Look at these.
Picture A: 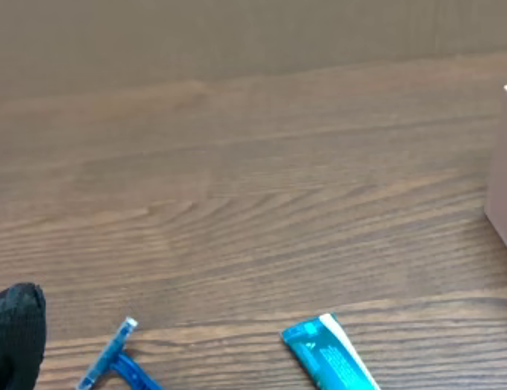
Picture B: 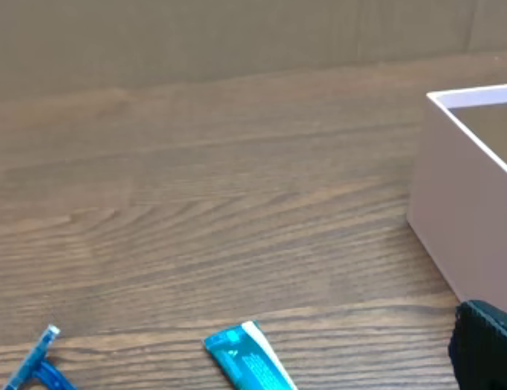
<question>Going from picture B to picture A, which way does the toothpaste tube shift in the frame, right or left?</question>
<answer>right</answer>
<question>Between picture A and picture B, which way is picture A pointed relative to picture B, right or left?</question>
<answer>left</answer>
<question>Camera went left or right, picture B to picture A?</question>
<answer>left</answer>
